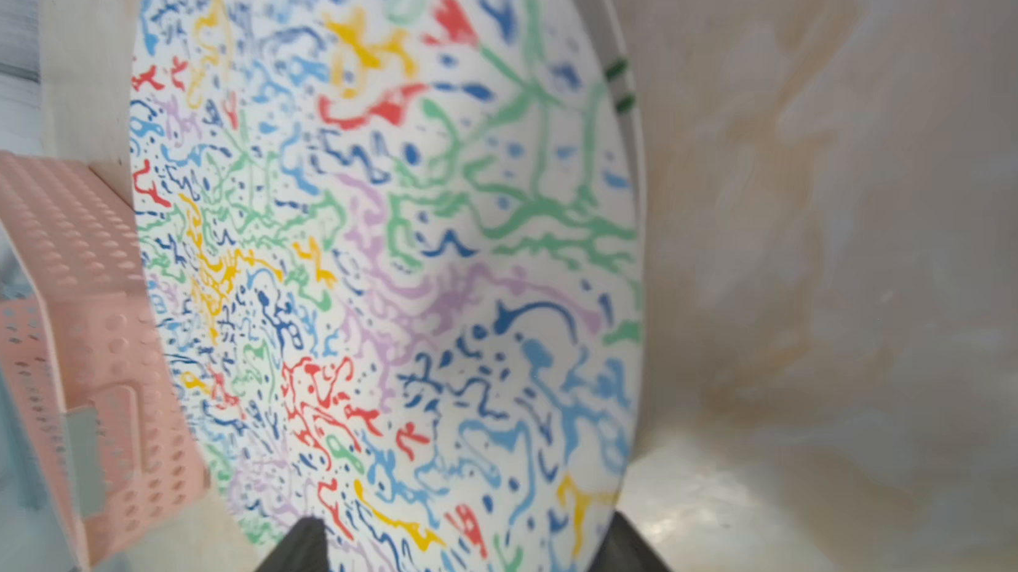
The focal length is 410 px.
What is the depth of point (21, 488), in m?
0.600
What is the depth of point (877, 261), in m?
0.077
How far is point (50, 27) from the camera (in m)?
0.378
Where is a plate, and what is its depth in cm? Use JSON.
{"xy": [383, 180], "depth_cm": 11.2}
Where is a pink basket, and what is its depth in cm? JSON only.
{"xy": [84, 370], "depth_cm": 22.3}
